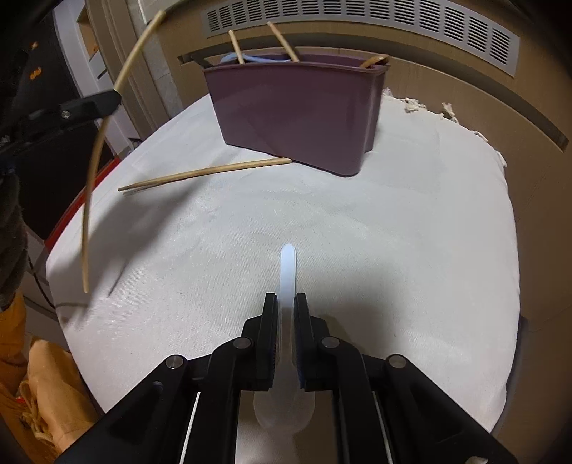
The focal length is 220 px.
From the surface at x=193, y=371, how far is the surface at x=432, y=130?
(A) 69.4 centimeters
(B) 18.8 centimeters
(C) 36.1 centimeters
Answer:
C
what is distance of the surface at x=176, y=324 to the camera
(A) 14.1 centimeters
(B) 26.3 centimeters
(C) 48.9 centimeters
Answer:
A
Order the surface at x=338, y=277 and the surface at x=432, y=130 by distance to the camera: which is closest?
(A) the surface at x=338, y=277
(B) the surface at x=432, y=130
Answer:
A
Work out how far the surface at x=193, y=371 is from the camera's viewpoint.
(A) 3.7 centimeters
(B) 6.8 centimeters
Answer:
B
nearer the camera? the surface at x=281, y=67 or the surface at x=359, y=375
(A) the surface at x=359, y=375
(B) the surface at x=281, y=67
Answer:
A
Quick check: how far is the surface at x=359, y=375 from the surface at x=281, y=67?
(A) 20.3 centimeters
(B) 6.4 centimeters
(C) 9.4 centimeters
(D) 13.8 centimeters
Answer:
A
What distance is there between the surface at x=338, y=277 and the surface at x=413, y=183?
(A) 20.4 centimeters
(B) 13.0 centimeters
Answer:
B
